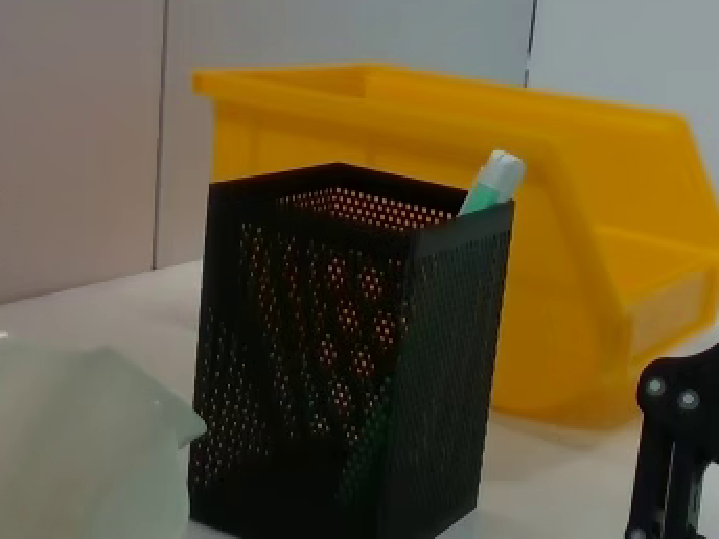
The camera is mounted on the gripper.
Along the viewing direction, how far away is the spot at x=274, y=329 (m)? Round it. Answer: 0.39
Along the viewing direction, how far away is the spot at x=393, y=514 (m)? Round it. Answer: 0.39
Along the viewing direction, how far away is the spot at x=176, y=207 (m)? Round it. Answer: 0.71
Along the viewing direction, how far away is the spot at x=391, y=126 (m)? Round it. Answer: 0.52
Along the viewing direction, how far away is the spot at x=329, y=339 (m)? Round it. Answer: 0.38
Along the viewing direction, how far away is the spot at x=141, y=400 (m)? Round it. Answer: 0.37
